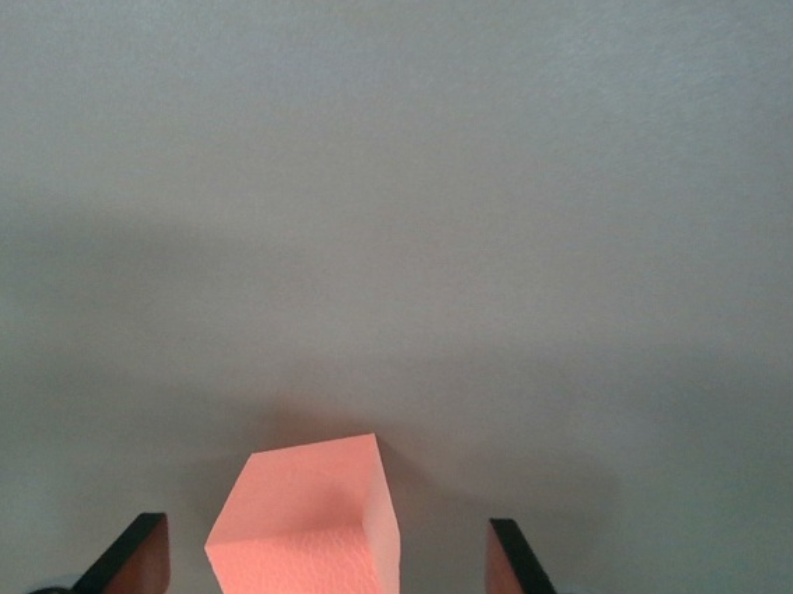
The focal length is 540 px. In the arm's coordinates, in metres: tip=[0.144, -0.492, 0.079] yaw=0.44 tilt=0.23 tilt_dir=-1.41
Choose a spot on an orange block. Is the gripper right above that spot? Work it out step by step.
Orange block: pixel (311, 548)
Where the gripper would land: (332, 523)
Offset right in the image ≈ -0.007 m
Offset up in the image ≈ -0.007 m
Image right, in the arm's axes = (cos(yaw), sin(yaw)) = (cos(0.44), sin(0.44)) = (0.905, 0.426)
Image up, in the arm's axes = (-sin(yaw), cos(yaw)) = (-0.426, 0.905)
Move = offset right × image right + offset up × image up = -0.007 × (0.905, 0.426) + (-0.007) × (-0.426, 0.905) = (-0.003, -0.009) m
Goal = tip + move = (0.144, -0.492) + (-0.003, -0.009) = (0.141, -0.501) m
Length of the move = √((-0.003)² + (-0.009)²) = 0.009 m
Lined up (within 0.02 m)? 0.009 < 0.02, so yes
